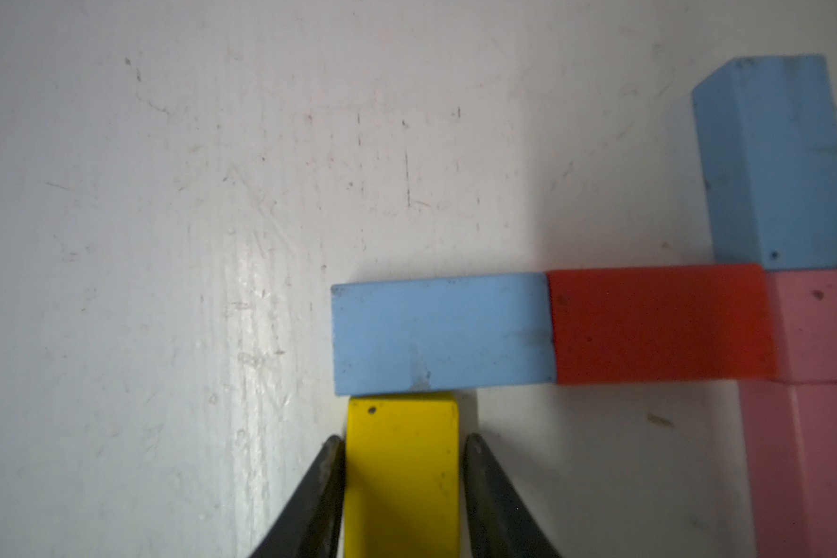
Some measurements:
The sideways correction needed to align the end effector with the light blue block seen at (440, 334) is 0.4 inches to the right.
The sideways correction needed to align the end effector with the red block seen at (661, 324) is 2.8 inches to the right.
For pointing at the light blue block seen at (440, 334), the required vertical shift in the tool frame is up.
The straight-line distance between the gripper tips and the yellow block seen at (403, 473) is 0.4 inches.
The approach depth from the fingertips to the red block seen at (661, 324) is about 0.4 inches.
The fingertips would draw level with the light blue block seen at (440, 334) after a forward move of 0.4 inches.
